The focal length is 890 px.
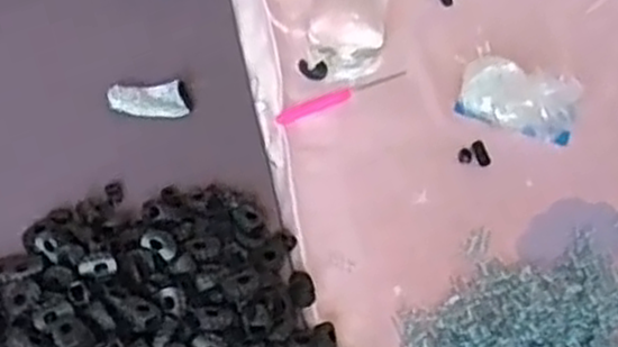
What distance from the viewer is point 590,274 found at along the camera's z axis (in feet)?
1.861

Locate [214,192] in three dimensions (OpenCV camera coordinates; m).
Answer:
(-0.062, 0.013, 0.579)

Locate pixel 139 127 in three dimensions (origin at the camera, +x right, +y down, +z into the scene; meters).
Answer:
(-0.120, -0.033, 0.629)

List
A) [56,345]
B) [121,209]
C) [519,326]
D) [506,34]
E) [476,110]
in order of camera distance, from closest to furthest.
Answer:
[56,345] → [519,326] → [121,209] → [476,110] → [506,34]

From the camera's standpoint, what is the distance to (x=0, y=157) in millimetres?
615

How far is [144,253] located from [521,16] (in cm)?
39.2

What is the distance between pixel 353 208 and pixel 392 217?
1.06 inches

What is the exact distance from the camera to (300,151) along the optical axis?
0.623 metres

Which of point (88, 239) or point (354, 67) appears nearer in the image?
point (88, 239)

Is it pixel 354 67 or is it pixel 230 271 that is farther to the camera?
pixel 354 67

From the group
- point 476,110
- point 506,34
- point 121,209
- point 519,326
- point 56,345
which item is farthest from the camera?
point 506,34

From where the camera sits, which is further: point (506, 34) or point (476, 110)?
point (506, 34)

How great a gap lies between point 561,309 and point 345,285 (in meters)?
0.130

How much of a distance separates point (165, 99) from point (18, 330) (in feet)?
0.710

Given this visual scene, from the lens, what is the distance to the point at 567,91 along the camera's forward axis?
61.3cm

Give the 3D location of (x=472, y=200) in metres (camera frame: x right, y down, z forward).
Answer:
(0.112, 0.019, 0.610)

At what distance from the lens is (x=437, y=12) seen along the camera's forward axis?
0.741 meters

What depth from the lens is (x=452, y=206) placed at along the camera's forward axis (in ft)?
1.984

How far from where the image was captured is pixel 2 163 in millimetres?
613

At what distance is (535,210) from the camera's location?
610mm

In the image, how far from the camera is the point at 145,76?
0.654m

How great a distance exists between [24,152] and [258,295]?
21.4cm

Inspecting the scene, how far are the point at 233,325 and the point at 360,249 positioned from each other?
0.364 ft
